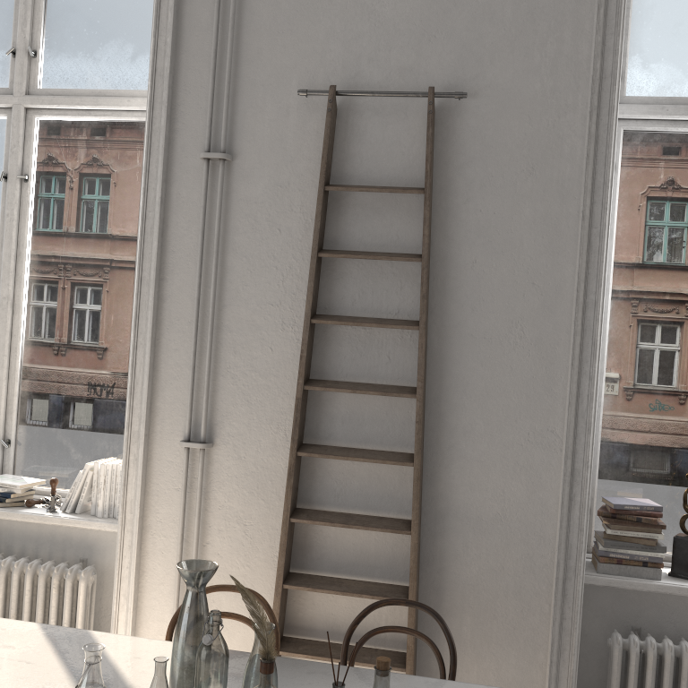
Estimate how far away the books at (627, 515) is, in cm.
327.0
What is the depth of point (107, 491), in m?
3.64
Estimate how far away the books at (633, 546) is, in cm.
327.3
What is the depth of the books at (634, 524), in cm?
326.9
